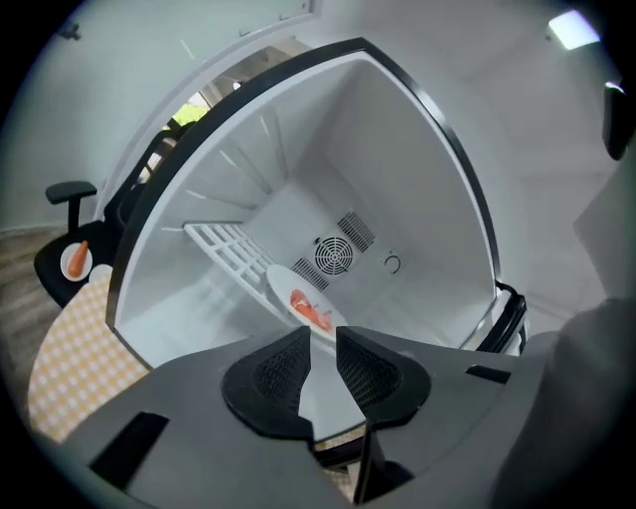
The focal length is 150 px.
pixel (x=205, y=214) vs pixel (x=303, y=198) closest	Pixel (x=205, y=214)
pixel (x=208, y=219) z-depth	14 cm
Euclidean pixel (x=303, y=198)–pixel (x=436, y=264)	30 cm
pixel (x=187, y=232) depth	12 cm
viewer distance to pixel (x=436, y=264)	25 cm
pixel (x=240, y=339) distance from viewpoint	26 cm
